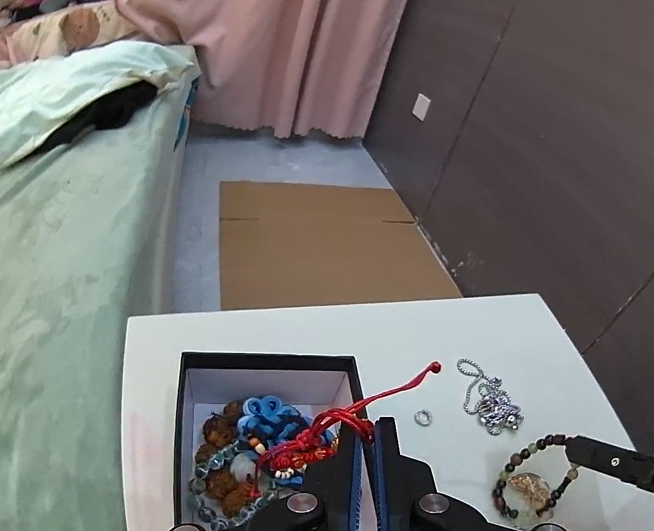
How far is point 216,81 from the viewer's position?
1351 millimetres

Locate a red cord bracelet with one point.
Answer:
(337, 426)

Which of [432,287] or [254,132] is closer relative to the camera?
[432,287]

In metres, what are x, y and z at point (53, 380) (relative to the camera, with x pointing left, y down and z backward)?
(0.210, 0.074, -0.221)

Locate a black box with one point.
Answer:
(191,395)

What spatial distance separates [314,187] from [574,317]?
3.246 ft

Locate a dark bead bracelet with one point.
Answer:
[531, 481]

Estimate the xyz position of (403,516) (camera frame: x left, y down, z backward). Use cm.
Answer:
(-1.6, 5.3, -6.7)

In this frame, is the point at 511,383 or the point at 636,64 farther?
the point at 636,64

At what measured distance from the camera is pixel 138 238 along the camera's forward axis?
392 millimetres

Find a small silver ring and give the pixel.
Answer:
[423, 418]

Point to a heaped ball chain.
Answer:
(491,404)

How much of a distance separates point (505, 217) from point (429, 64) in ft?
2.320

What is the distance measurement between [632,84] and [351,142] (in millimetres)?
1387

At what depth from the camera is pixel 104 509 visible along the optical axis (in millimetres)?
168

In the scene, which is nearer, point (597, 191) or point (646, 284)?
point (646, 284)

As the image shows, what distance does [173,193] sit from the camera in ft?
2.769

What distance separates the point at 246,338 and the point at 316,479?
21.2 centimetres

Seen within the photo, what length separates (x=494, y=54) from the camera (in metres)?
0.906

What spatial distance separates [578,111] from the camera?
2.172 feet

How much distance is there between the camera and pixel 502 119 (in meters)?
0.907

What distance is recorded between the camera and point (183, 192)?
4.018 ft
